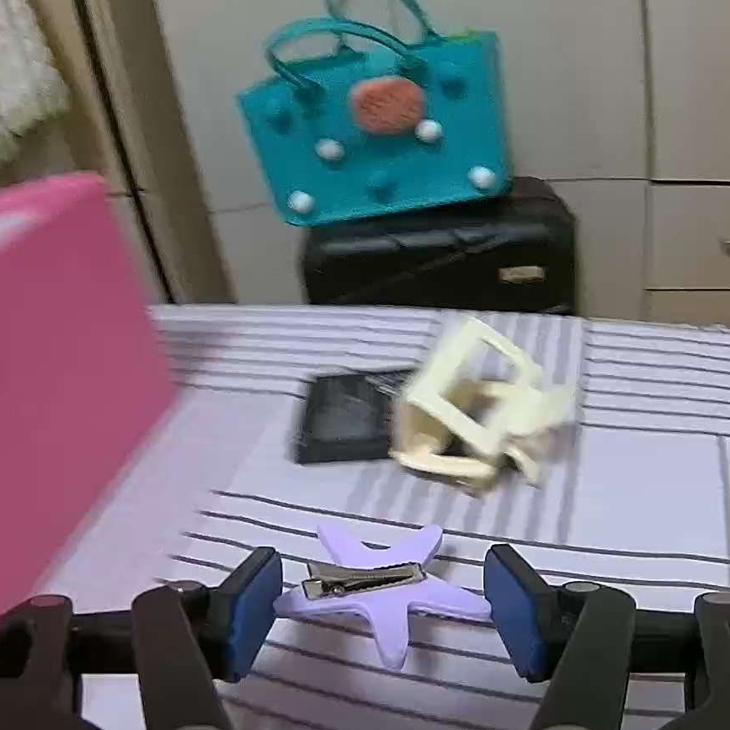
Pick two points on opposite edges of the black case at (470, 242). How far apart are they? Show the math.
True span ≈ 34.2 cm
Endpoints: (306, 236), (575, 246)
Apparent span = √((575 − 306)² + (246 − 236)²) = 269 px
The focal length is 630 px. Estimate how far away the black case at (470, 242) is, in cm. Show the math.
Distance from the camera = focal length × true span ÷ apparent span = 630 × 34.2 ÷ 269 = 80.1 cm
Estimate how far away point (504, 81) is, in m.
0.798
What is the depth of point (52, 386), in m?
0.209
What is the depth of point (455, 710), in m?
0.152
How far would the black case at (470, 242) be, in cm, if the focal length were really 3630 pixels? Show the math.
Distance from the camera = focal length × true span ÷ apparent span = 3630 × 34.2 ÷ 269 = 461.5 cm
